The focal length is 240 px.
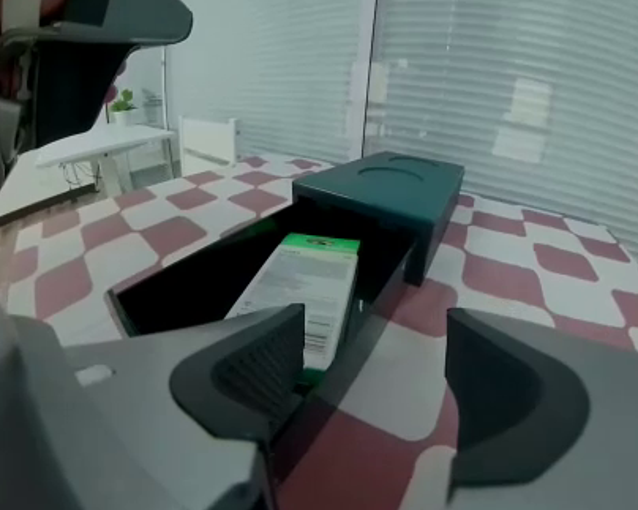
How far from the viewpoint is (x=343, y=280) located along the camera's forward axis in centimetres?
17.3

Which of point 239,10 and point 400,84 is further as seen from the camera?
point 239,10

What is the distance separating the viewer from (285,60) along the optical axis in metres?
0.496

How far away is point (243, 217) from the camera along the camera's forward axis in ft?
1.047

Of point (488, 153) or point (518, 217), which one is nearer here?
point (518, 217)

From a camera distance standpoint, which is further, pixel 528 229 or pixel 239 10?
pixel 239 10

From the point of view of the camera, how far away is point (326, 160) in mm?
570

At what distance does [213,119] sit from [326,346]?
0.909m

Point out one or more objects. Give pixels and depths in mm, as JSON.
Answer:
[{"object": "teal cover", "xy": [386, 193], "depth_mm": 209}, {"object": "open box", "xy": [171, 291], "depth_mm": 157}]

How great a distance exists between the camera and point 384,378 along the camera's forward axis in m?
0.139

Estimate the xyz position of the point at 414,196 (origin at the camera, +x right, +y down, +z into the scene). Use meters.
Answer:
(0.087, -0.052, 0.203)

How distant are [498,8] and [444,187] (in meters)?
0.375

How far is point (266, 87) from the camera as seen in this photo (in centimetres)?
57.1

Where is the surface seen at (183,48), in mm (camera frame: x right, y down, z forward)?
(-606, -768, 718)

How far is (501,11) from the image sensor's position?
0.190 m

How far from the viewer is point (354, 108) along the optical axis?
448 mm

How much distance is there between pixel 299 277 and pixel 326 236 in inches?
3.02

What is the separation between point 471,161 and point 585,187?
0.770 ft
